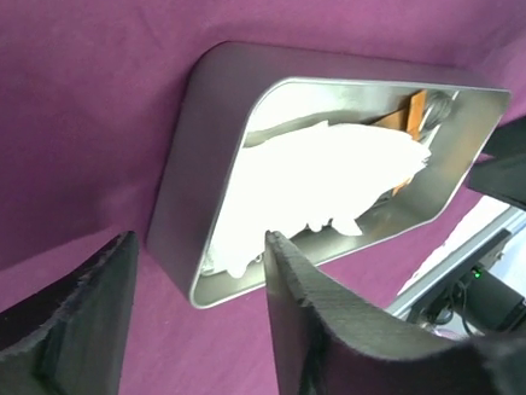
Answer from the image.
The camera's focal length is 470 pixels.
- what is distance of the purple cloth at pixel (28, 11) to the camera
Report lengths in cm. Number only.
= 10.5
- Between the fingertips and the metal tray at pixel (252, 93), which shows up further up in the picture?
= the metal tray at pixel (252, 93)
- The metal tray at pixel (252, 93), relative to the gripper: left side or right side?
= right
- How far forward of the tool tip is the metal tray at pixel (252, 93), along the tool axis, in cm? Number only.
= 1.5
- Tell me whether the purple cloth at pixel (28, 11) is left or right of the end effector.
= left
